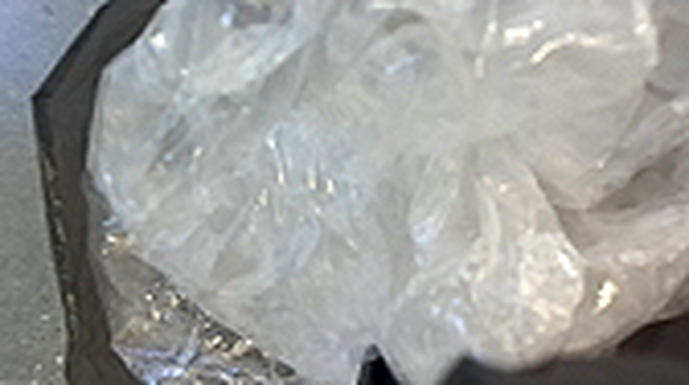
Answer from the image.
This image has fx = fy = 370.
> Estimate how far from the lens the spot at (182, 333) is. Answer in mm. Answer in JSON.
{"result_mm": 161}
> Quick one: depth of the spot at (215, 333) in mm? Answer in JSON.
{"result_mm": 158}
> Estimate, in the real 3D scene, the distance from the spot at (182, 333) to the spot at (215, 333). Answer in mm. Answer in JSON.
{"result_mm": 16}
